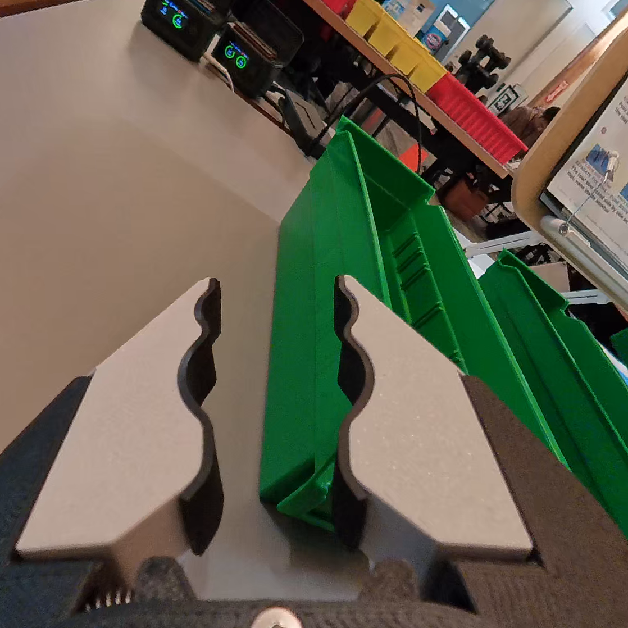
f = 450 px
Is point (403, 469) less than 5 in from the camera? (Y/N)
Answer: Y
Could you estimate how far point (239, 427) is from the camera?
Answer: Point (239, 427) sits about 231 mm away.
